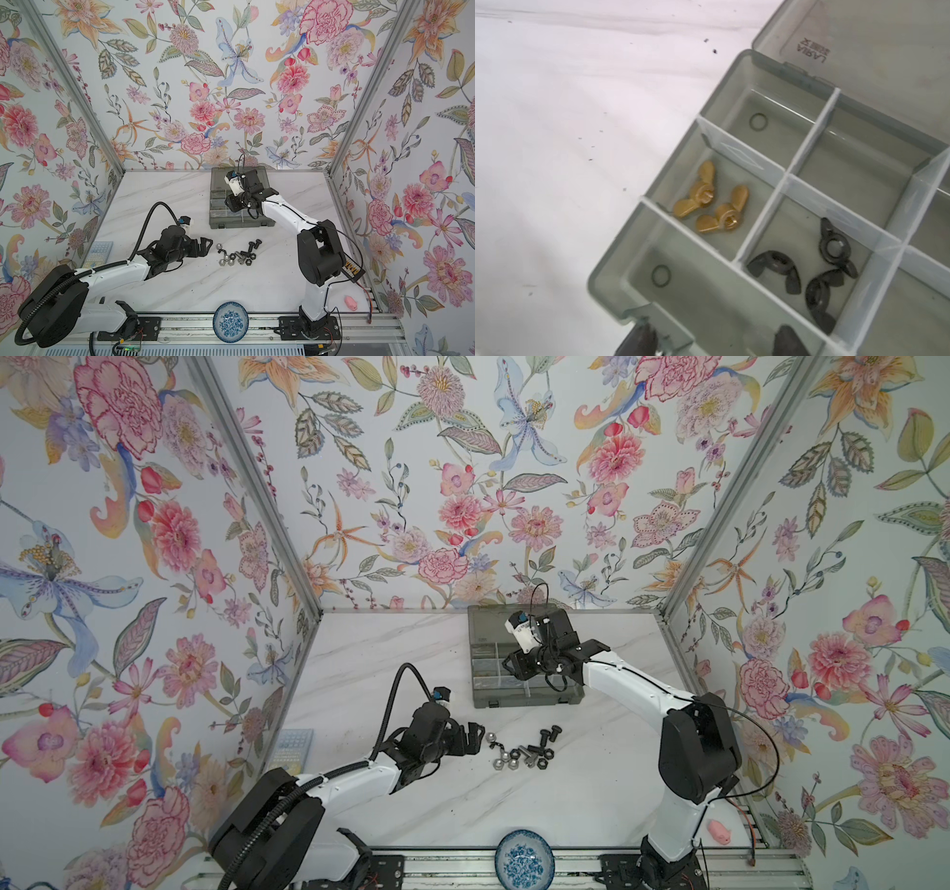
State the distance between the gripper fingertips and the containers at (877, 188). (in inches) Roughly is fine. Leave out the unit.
8

